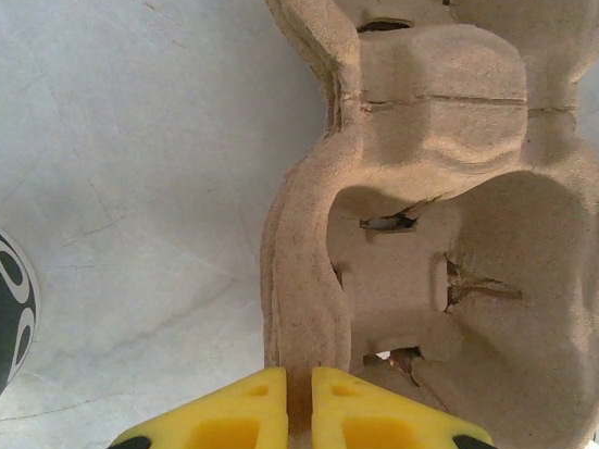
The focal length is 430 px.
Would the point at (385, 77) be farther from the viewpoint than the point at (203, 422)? yes
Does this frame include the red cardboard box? no
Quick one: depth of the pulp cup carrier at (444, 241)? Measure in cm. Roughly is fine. about 15 cm
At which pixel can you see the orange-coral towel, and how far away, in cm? I can't find the orange-coral towel in this picture.
